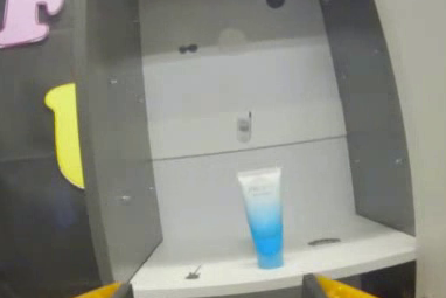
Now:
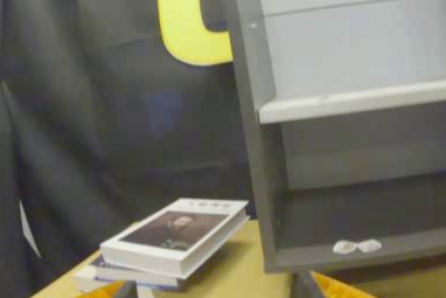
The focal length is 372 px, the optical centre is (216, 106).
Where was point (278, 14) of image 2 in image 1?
[166, 159]
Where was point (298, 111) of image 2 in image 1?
[168, 292]
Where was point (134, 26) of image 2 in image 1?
[31, 142]
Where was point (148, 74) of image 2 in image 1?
[43, 195]
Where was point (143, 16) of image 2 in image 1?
[39, 133]
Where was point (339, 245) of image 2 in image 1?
out of view
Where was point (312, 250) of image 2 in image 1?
out of view
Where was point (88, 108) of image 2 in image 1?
out of view
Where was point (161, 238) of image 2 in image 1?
out of view
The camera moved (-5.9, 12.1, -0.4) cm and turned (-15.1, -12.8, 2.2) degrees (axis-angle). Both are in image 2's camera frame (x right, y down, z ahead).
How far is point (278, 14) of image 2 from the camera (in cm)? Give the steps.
Same point in image 1: (166, 159)
Lens distortion: too large to triangulate
Estimated depth ≈ 69.2 cm
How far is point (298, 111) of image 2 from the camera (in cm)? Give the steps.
Same point in image 1: (168, 292)
Lens distortion: too large to triangulate
Estimated depth ≈ 40.4 cm
